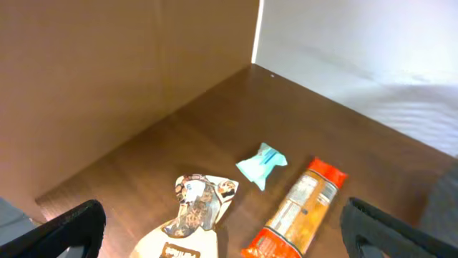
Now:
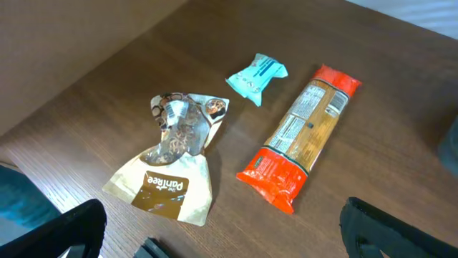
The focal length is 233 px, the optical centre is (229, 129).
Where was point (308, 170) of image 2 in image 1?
[303, 252]
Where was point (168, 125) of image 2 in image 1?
[186, 201]
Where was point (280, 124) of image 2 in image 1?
[279, 208]
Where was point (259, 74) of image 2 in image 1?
[264, 163]
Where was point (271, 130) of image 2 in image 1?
[272, 211]
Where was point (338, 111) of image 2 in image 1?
[328, 200]
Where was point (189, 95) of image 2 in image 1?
[206, 176]
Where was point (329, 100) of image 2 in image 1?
[320, 190]
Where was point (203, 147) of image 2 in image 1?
[214, 223]
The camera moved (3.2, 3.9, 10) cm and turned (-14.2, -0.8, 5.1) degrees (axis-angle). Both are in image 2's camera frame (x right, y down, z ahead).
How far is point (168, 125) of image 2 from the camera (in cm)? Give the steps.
Same point in image 1: (186, 201)
Lens distortion: small
Without the rotation = (186, 201) rotated by (14.2, 0.8, -5.1) degrees = (195, 144)
Disparity in x = 195 − 168 = 27 px
Pixels from centre = 195 − 229 = -34 px
Depth = (focal length × move right − pixels from centre × move ahead) ÷ disparity = (233 × 3.2 − (-34) × 10) ÷ 27 = (745.6 − (-340)) ÷ 27 = 1085.6 ÷ 27 = 40.2 cm
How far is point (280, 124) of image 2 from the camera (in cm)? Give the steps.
Same point in image 1: (279, 208)
Lens distortion: small
Without the rotation = (279, 208) rotated by (14.2, 0.8, -5.1) degrees = (284, 143)
Disparity in y = 143 − 124 = 19 px
Pixels from centre = 143 − 129 = 14 px
Depth = (focal length × move down − pixels from centre × move ahead) ÷ disparity = (233 × 3.9 − 14 × 10) ÷ 19 = (908.7 − 140) ÷ 19 = 768.7 ÷ 19 = 40.5 cm
